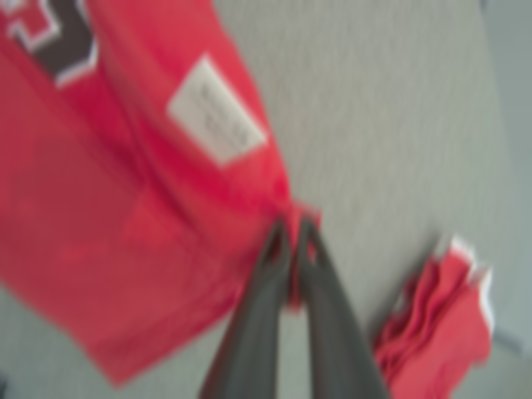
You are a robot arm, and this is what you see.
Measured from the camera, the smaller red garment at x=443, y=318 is 21.6 cm away.
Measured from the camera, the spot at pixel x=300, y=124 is 17.6 cm away.
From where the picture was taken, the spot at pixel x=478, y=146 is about 27.5 cm away.
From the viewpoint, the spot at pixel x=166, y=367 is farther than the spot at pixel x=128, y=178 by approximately 4.1 cm.
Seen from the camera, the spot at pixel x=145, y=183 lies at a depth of 14.3 cm.
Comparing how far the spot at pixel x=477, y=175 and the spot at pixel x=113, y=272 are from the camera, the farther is the spot at pixel x=477, y=175.
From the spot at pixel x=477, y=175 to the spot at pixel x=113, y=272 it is 33.2 cm.
